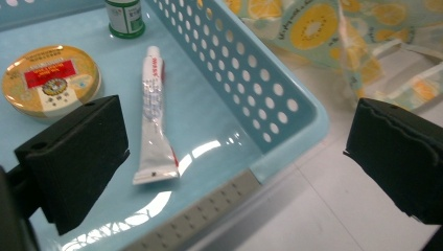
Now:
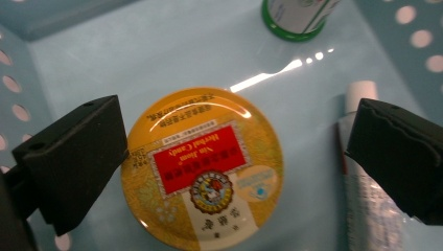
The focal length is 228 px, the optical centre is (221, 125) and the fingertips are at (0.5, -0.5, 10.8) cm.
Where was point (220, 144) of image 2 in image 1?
[63, 67]
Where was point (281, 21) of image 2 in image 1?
[115, 27]
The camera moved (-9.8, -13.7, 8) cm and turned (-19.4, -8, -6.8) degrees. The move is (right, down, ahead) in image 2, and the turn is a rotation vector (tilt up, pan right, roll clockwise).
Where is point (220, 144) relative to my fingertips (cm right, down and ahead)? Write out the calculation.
In image 1: (63, 67)
Lens distortion: small
Corrected for the turn = (63, 67) rotated by (19.4, 8, 6.8) degrees = (98, -36)
Shift in y = -36 − 144 = -180 px
Pixels from centre = -36 − 125 = -161 px
Depth = (focal length × move down − pixels from centre × move ahead) / shift = (228 × (-13.7) − (-161) × 8) / (-180) = (-3123.6 − (-1288)) / (-180) = -1835.6 / (-180) = 10.2 cm
Right of the camera = (x − centre x) × depth / focal length = (220 − 221) × 10.2 / 228 = 0.0 cm
Down from the camera = (y − centre y) × depth / focal length = (144 − 125) × 10.2 / 228 = 0.8 cm
Offset = (right, down, depth) − fingertips = (0.0, 0.8, 10.2) − (0.5, -0.5, 10.8) = (-0.5, 1.3, -0.6) cm
Between the fingers? maybe
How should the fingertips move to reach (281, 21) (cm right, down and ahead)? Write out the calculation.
In image 1: (115, 27)
Lens distortion: small
Corrected for the turn = (115, 27) rotated by (19.4, 8, 6.8) degrees = (150, -89)
Shift in x = 150 − 281 = -131 px
Pixels from centre = 150 − 221 = -71 px
Depth = (focal length × move right − pixels from centre × move ahead) / shift = (228 × (-9.8) − (-71) × 8) / (-131) = (-2234.4 − (-568)) / (-131) = -1666.4 / (-131) = 12.7 cm
Right of the camera = (x − centre x) × depth / focal length = (281 − 221) × 12.7 / 228 = 3.3 cm
Down from the camera = (y − centre y) × depth / focal length = (21 − 125) × 12.7 / 228 = -5.8 cm
Offset = (right, down, depth) − fingertips = (3.3, -5.8, 12.7) − (0.5, -0.5, 10.8) = (2.8, -5.3, 1.9) cm
Between the fingers? no
